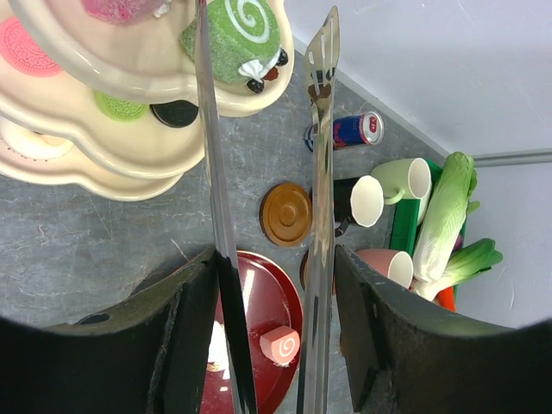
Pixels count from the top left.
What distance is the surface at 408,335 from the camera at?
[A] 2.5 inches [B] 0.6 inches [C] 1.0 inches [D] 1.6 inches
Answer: A
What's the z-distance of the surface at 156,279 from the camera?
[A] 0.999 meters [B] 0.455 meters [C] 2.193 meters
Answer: B
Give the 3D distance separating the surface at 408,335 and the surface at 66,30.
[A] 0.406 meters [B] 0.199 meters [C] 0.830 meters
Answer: B
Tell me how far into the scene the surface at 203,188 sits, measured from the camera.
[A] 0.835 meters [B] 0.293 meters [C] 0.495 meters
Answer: C
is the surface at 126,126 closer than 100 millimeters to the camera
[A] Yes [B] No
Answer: B
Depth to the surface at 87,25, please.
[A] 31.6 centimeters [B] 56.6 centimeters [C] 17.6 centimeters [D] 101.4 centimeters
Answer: C
